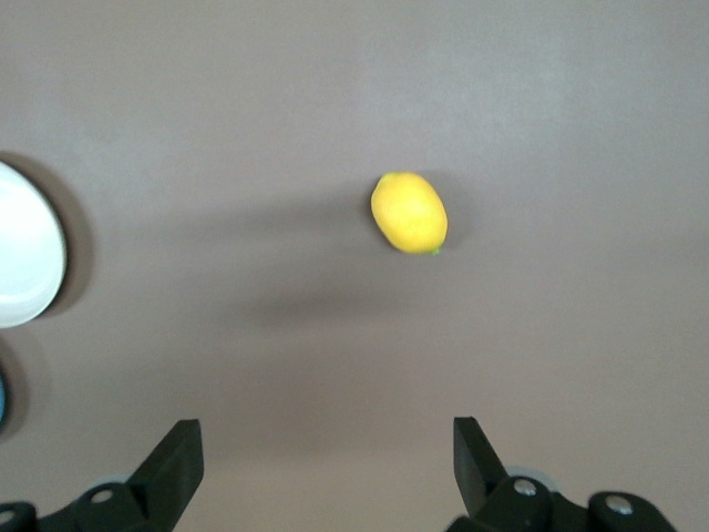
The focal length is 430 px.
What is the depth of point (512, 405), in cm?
48.0
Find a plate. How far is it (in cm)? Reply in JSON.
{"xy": [33, 248], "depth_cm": 48.0}
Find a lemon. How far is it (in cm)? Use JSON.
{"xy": [407, 205], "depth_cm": 39.9}
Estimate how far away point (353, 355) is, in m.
0.485
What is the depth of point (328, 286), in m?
0.471
